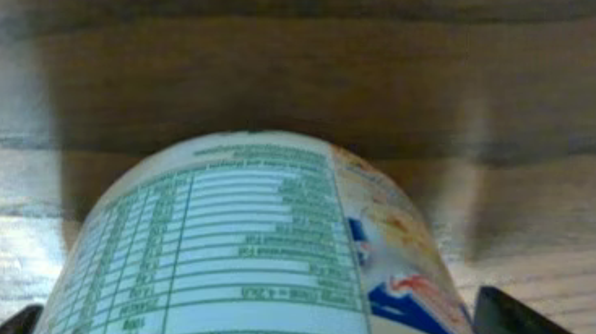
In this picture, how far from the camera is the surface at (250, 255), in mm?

66 millimetres.

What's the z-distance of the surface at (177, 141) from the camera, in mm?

92 millimetres.

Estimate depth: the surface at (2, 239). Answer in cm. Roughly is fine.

10 centimetres.

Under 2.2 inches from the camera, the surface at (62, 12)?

No.

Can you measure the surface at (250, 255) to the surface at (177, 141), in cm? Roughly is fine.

3 centimetres.

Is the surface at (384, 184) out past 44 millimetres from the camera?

Yes.

